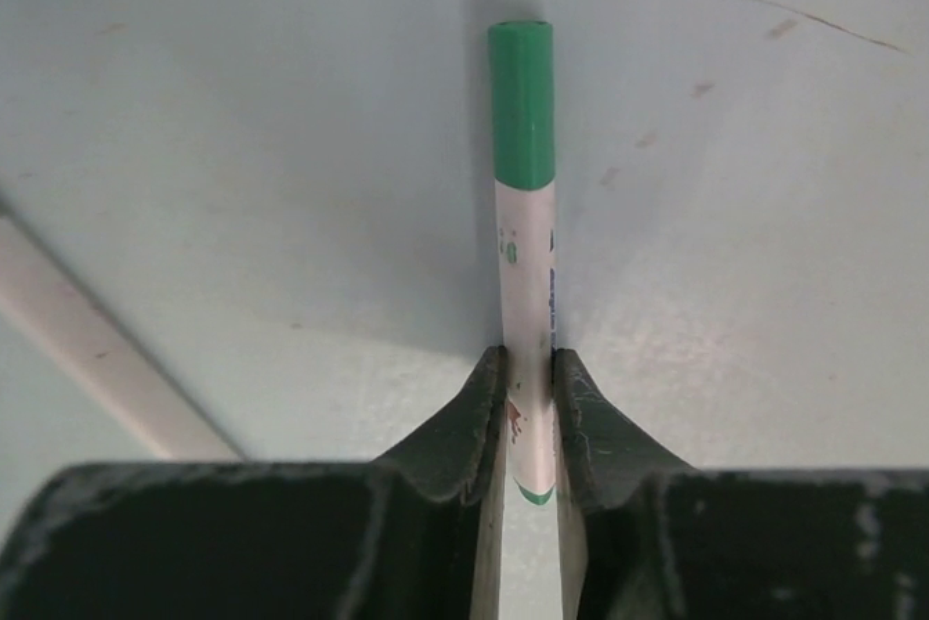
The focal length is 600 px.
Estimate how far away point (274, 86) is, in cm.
11.4
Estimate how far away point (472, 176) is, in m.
0.13
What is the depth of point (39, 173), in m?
0.12
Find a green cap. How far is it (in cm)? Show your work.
Location: (519, 39)
Endpoints: (520, 22), (522, 188)
Apparent size = sqrt((522 - 520)^2 + (188 - 22)^2) = 166 px
Physical size ≈ 3.1 cm
Distance from the camera = focal length * physical size / apparent size = 600 * 3.1 / 166 = 11.2 cm
